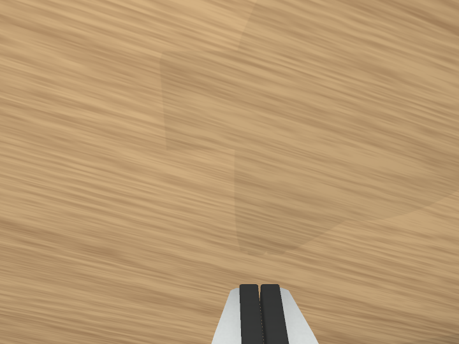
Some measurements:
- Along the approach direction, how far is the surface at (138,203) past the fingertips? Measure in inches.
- approx. 0.6 in
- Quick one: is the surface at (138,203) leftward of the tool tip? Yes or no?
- yes
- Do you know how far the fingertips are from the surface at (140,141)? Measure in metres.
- approx. 0.060 m
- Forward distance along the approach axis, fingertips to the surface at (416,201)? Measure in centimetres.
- approx. 1.7 cm
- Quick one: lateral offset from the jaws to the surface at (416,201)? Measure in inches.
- right: 2.1 in
